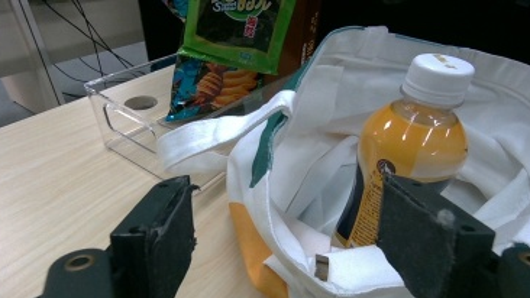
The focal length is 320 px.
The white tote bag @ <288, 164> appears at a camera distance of 34 centimetres.
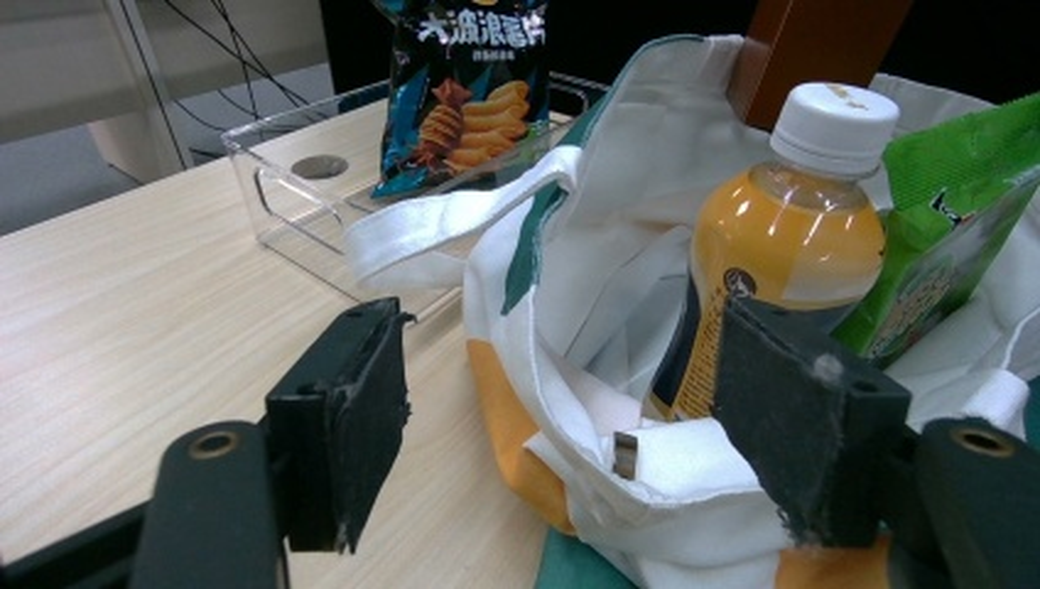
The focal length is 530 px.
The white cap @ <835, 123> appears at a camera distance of 15 centimetres.
